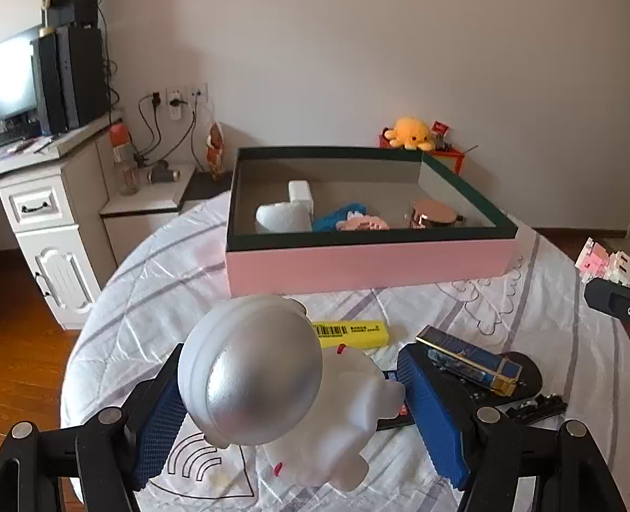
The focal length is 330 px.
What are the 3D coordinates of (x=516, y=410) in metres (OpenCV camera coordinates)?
(0.137, 0.102, 0.175)

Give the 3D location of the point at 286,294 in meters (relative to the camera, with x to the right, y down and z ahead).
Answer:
(-0.024, 0.032, 0.278)

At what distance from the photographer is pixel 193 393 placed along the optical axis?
7.5cm

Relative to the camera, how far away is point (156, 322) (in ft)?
0.768

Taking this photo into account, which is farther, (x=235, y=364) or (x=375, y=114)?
(x=375, y=114)

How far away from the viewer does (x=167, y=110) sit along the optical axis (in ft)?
3.740

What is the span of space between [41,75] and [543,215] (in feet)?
8.650

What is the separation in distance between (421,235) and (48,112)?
116.2 cm

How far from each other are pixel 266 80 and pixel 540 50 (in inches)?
56.63

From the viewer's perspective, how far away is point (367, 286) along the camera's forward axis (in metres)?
0.289

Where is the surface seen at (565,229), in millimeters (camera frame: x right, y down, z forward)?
(1832, -198, 1914)

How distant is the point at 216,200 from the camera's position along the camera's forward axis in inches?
16.33

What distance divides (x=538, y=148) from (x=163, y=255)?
1.971 m

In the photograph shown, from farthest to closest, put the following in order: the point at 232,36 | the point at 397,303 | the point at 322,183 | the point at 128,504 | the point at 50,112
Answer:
the point at 232,36, the point at 50,112, the point at 322,183, the point at 397,303, the point at 128,504

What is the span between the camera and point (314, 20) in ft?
3.455

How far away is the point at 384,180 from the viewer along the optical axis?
48.4cm

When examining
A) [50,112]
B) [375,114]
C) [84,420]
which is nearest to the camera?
[84,420]

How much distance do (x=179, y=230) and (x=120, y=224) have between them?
0.830 meters

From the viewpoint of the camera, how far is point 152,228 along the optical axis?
1.030m

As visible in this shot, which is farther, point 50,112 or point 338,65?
point 338,65

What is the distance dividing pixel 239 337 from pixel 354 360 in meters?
0.045

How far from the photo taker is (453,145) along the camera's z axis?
1444 millimetres

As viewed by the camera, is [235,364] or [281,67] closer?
[235,364]
